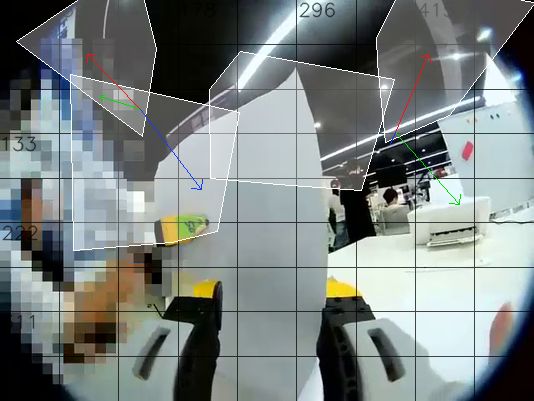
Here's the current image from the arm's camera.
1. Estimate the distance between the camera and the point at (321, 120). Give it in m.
3.18
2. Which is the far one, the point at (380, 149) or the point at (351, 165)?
point at (380, 149)
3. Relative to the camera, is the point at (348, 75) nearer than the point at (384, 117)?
Yes
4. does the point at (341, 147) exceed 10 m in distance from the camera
No
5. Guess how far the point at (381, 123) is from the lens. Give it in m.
3.11
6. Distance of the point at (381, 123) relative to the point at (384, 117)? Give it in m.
0.23
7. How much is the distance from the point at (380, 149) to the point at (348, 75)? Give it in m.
3.34
